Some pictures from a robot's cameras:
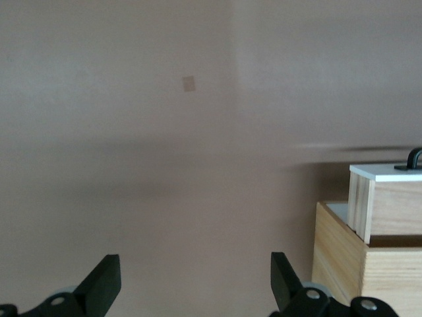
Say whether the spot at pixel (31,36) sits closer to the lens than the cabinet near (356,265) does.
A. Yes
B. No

B. No

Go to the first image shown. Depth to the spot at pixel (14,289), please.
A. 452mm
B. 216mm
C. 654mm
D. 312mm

C. 654mm

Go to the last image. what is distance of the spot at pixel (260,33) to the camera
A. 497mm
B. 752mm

A. 497mm

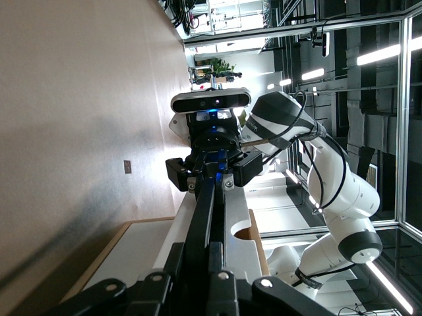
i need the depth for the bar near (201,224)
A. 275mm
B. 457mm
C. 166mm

C. 166mm

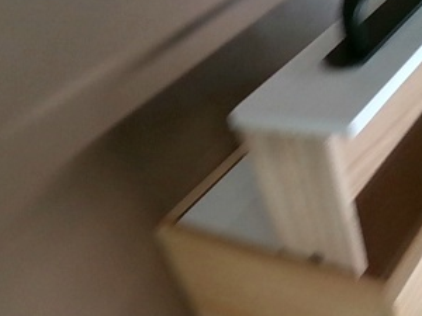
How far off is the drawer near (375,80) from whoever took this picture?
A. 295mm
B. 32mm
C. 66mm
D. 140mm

A. 295mm

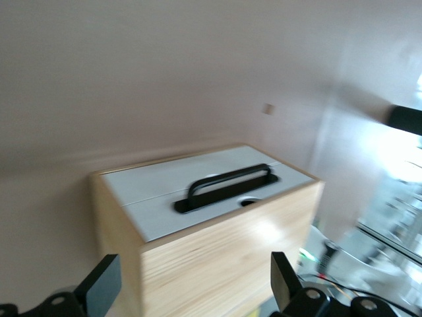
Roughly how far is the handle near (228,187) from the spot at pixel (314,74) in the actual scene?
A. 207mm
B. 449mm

B. 449mm

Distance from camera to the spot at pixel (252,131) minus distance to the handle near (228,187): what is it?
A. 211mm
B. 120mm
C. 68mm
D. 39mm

A. 211mm

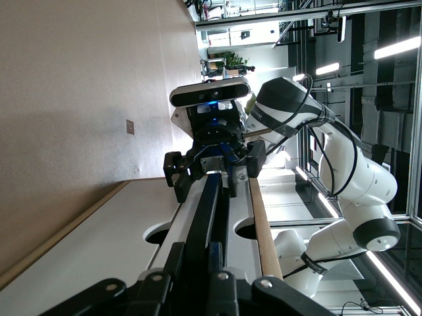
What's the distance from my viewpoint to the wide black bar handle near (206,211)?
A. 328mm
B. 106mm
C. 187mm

C. 187mm

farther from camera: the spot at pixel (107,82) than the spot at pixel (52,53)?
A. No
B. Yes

B. Yes

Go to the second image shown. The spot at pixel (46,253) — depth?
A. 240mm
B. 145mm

A. 240mm

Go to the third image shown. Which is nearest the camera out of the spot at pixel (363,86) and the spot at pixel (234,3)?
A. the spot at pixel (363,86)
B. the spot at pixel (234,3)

A. the spot at pixel (363,86)

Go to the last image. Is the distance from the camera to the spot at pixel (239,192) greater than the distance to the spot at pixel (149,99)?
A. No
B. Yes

A. No

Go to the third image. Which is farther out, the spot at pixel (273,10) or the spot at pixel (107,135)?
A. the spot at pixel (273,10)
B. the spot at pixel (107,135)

A. the spot at pixel (273,10)

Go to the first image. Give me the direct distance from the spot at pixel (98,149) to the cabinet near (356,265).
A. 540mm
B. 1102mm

A. 540mm

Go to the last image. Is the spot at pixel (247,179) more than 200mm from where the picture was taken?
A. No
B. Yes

B. Yes

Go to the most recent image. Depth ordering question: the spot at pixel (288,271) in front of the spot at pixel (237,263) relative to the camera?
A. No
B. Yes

A. No

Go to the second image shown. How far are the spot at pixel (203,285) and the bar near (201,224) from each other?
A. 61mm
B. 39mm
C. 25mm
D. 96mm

B. 39mm

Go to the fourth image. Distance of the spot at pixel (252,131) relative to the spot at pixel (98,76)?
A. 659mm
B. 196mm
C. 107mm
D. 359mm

D. 359mm

